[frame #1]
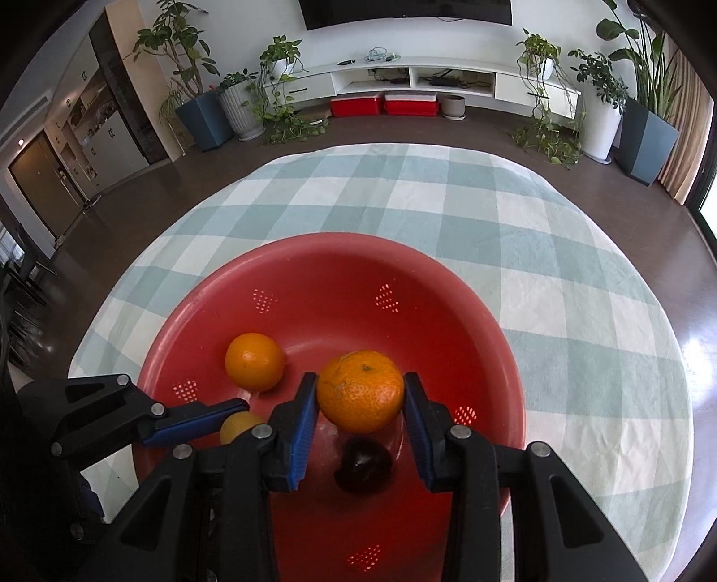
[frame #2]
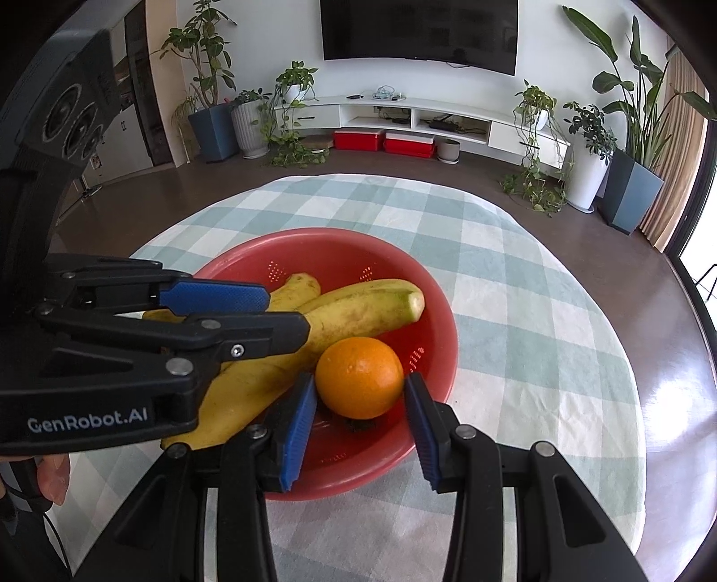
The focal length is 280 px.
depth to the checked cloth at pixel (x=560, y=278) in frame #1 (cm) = 17.1
